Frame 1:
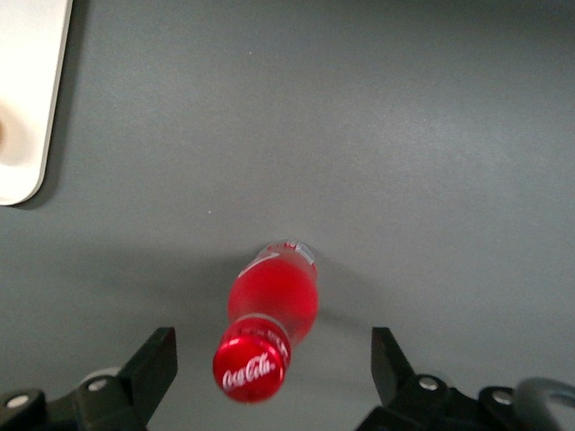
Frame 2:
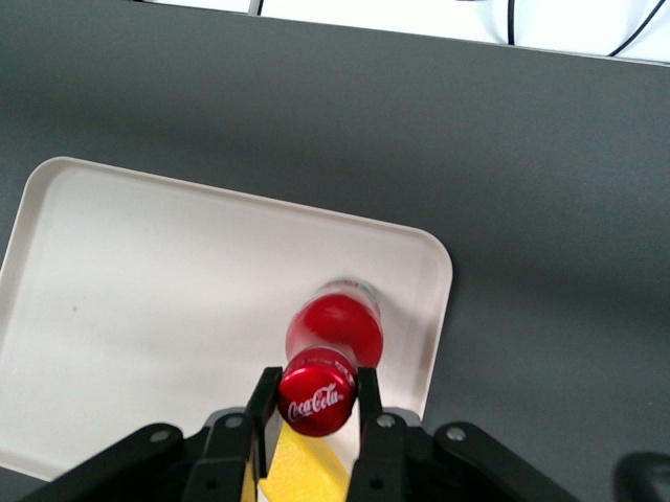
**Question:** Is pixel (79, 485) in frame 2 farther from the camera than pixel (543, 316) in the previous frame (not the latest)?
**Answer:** Nope

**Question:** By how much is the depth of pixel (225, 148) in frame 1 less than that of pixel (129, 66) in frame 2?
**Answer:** 66 millimetres

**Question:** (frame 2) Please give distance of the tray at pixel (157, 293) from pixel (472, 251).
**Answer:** Around 263 millimetres

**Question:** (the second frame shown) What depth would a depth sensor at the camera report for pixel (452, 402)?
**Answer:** Around 310 millimetres

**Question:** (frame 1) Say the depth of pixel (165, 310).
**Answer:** Around 307 millimetres

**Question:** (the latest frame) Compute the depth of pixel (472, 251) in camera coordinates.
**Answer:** Around 320 millimetres

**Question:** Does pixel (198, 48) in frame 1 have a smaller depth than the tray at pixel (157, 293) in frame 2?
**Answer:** Yep

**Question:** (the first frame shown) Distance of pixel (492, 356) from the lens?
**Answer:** Around 299 millimetres

